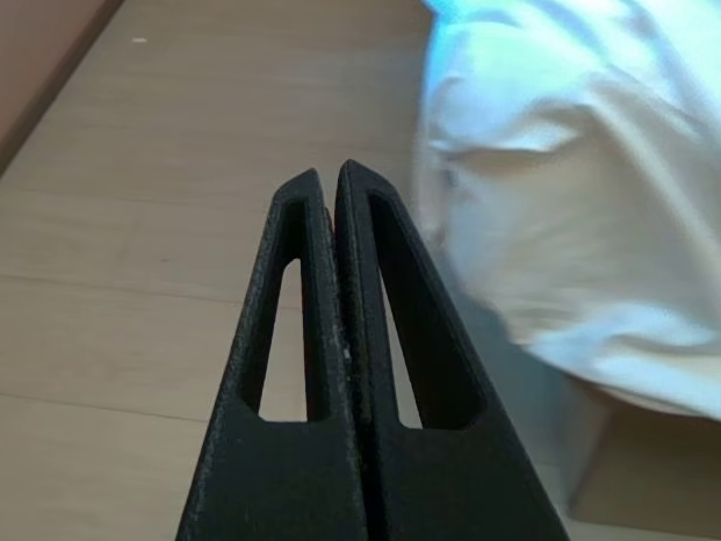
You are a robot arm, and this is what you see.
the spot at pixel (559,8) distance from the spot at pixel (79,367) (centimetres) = 73.1
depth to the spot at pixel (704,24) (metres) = 0.459
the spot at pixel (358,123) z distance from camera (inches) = 54.3
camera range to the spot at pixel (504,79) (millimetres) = 495
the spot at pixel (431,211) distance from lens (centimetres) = 63.6
